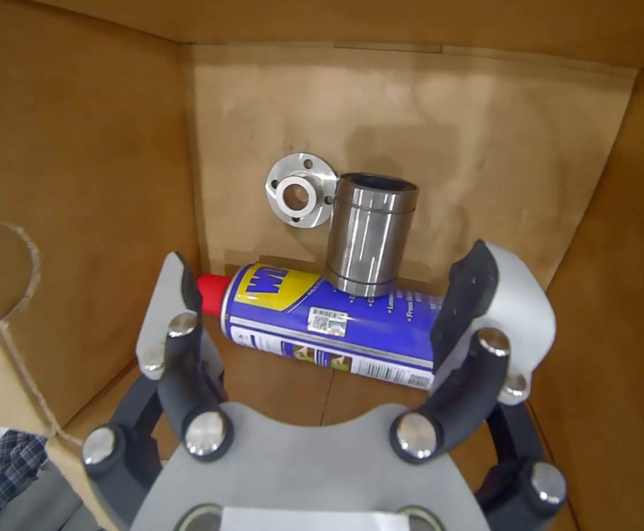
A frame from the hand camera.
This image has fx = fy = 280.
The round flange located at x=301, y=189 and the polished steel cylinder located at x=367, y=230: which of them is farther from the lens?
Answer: the round flange
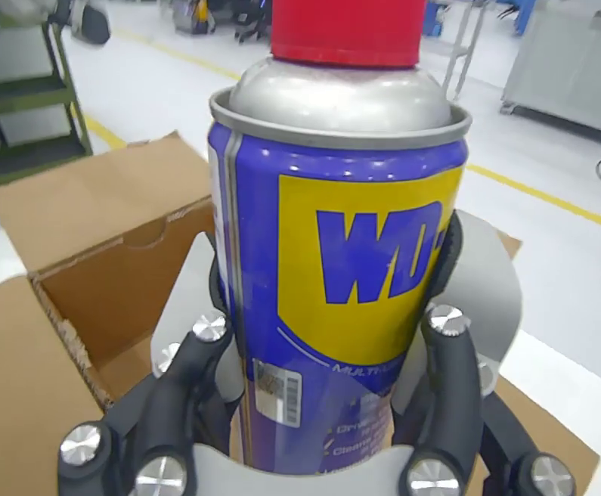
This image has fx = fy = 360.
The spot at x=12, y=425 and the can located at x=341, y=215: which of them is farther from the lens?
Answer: the spot at x=12, y=425
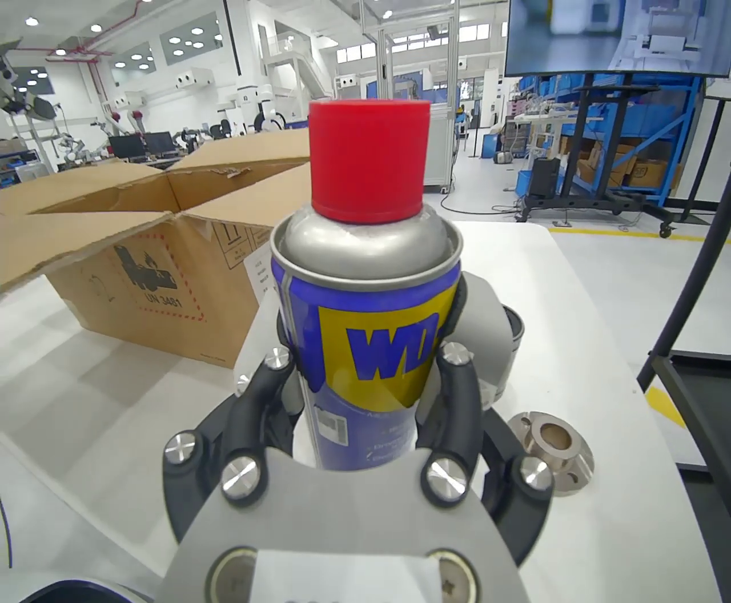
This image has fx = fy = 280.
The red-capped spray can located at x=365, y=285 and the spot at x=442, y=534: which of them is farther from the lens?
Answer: the red-capped spray can located at x=365, y=285
